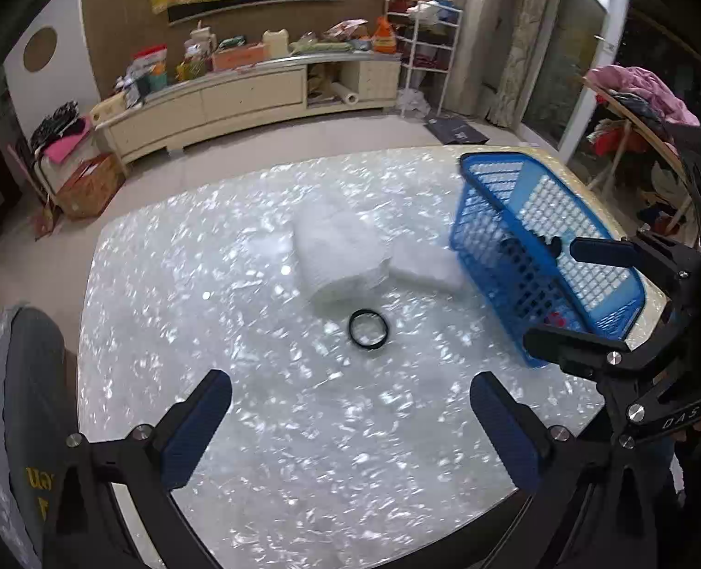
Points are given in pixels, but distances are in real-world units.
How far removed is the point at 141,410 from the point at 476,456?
0.372 metres

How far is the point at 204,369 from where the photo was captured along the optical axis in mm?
271

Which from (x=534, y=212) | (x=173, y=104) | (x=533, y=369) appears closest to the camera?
(x=533, y=369)

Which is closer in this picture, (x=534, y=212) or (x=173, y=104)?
(x=534, y=212)

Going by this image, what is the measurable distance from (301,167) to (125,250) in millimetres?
341

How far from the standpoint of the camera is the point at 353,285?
312 millimetres

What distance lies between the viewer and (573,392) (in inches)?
10.59

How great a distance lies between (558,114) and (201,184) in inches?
97.97

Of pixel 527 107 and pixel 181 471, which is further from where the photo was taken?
pixel 527 107

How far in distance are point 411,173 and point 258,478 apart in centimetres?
51.6

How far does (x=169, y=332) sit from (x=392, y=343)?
0.266 metres

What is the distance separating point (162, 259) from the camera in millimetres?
347

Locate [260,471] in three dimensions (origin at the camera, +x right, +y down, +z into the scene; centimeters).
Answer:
(-8.7, 18.0, 21.9)

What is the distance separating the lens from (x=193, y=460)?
6.9 cm

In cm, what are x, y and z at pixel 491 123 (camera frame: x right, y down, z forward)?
(110.7, -126.5, 176.0)

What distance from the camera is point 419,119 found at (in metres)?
1.596

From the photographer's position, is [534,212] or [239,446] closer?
[239,446]

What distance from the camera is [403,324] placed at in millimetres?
317

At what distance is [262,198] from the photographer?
1.390 ft

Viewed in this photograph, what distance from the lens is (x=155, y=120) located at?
40.36 inches

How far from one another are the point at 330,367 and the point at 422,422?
0.366 feet

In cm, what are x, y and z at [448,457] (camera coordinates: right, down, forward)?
(10.0, 17.5, 23.6)

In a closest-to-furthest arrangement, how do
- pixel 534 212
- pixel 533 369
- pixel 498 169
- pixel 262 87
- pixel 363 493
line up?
pixel 363 493
pixel 533 369
pixel 498 169
pixel 534 212
pixel 262 87
